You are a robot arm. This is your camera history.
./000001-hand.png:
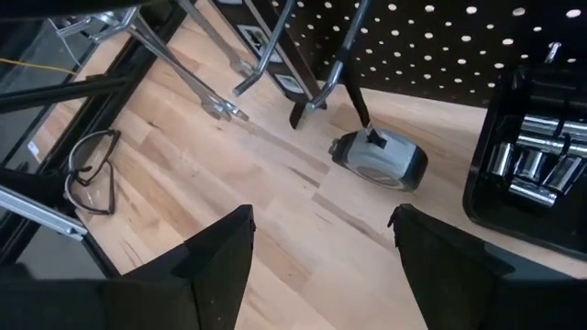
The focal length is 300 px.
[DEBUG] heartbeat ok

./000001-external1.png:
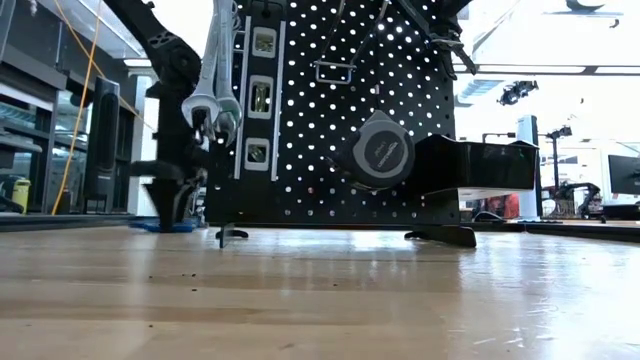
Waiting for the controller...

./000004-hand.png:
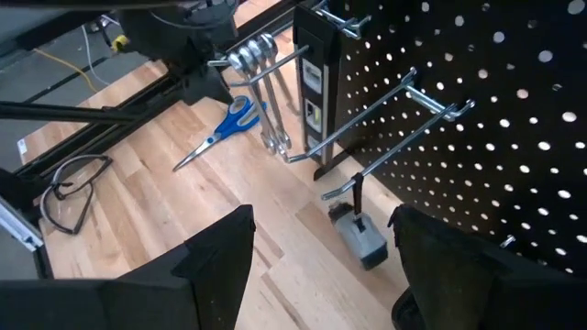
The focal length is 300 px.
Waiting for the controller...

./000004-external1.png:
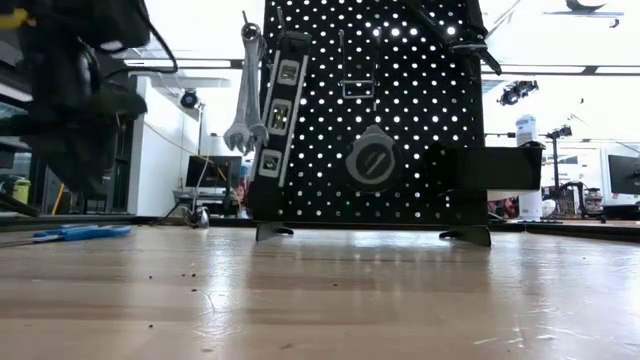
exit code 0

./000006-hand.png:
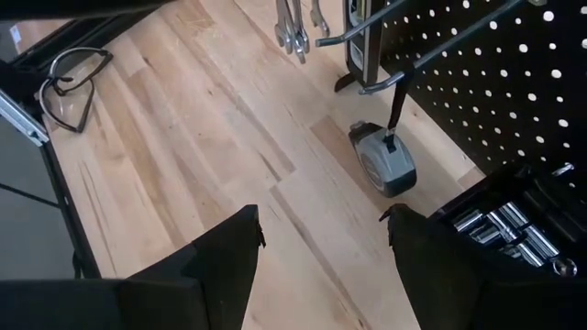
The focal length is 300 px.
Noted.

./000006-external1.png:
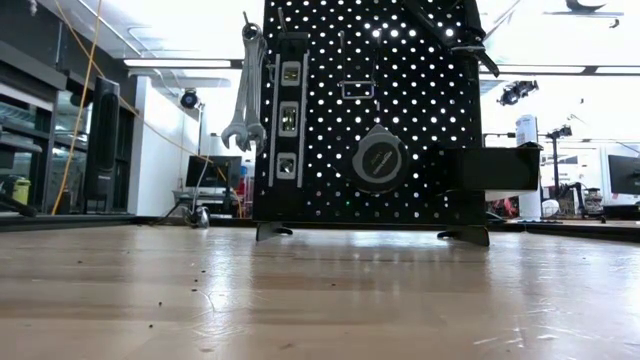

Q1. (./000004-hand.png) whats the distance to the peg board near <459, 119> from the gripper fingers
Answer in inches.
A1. Approx. 6.7 inches.

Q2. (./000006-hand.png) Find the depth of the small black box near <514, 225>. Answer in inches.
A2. Approx. 9.6 inches.

